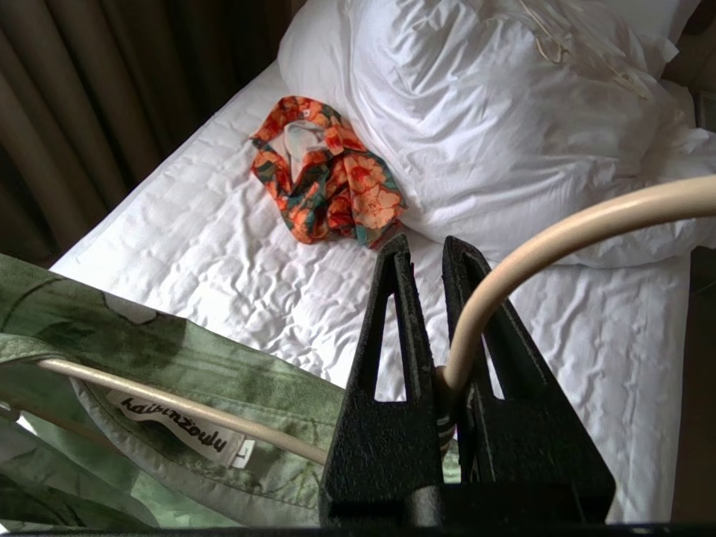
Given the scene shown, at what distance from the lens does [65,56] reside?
1.485 metres

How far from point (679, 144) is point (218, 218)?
41.58 inches

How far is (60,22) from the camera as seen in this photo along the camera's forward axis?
4.757ft

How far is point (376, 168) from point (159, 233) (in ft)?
1.523

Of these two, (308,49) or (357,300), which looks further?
(308,49)

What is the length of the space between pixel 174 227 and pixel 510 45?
2.477 feet

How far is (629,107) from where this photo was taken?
940mm

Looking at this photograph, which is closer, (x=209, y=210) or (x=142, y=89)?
(x=209, y=210)

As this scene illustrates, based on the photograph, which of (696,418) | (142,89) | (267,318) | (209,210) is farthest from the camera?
(142,89)

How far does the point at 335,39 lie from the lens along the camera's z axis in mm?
1122

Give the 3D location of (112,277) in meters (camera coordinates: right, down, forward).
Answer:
(-0.462, 0.017, 0.940)

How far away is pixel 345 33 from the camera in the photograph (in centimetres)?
110.8

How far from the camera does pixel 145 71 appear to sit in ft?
5.722

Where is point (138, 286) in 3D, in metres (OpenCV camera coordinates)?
(-0.412, 0.032, 0.933)

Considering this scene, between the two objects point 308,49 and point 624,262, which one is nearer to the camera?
point 624,262

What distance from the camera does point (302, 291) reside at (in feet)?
3.113

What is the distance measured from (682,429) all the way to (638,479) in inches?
36.32

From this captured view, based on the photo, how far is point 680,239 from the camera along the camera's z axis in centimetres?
94.6

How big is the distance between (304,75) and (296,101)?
91 millimetres

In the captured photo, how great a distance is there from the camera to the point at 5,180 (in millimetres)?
1651

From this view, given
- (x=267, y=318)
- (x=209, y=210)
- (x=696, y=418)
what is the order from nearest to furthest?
(x=267, y=318) < (x=209, y=210) < (x=696, y=418)

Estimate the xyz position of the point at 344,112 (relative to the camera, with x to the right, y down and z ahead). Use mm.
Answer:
(-28, -354, 1089)

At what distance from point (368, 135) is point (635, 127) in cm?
55.6
